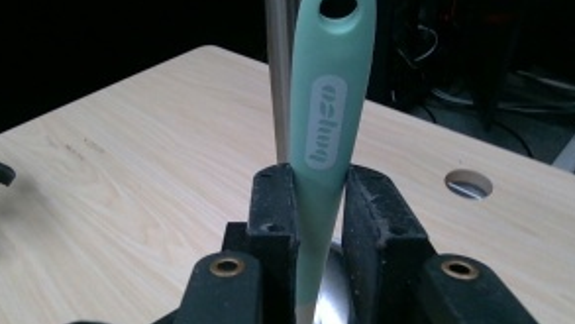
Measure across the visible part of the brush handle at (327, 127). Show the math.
Real size: about 1.4 cm
Opposite edges: (291, 124), (356, 131)
Apparent size = sqrt((356 - 291)^2 + (131 - 124)^2) = 65 px
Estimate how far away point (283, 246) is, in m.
0.07
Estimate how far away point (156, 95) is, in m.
0.65
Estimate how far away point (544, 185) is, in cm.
43.7
